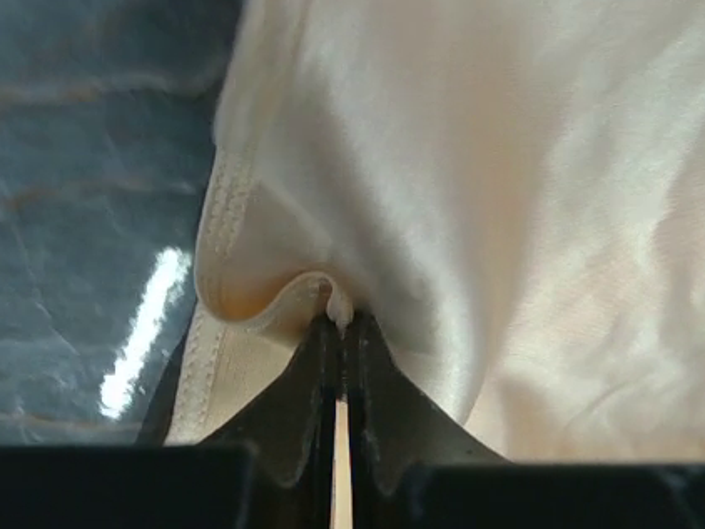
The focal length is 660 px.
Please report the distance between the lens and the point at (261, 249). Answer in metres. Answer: 0.134 metres
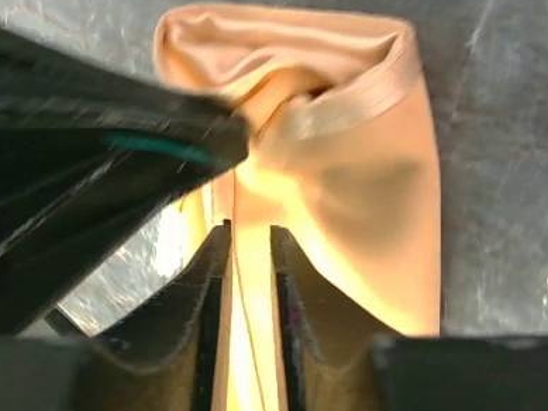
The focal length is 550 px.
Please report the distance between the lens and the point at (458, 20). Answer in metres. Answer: 0.122 metres
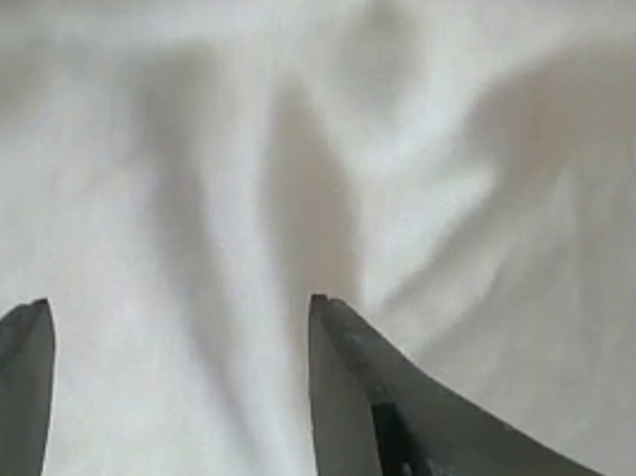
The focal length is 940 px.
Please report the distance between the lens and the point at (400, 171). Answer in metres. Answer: 0.218 metres
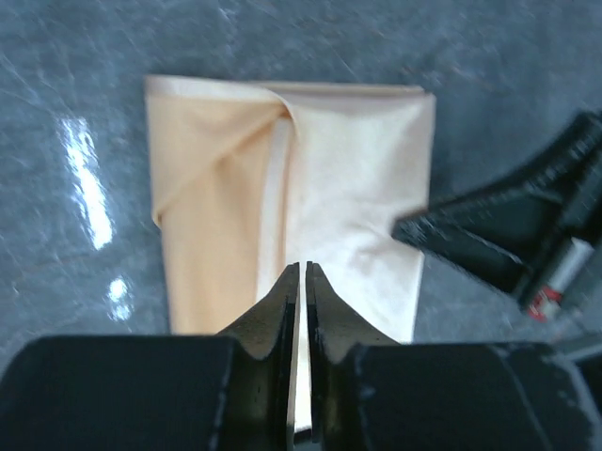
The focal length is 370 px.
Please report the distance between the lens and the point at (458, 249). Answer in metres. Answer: 0.223 metres
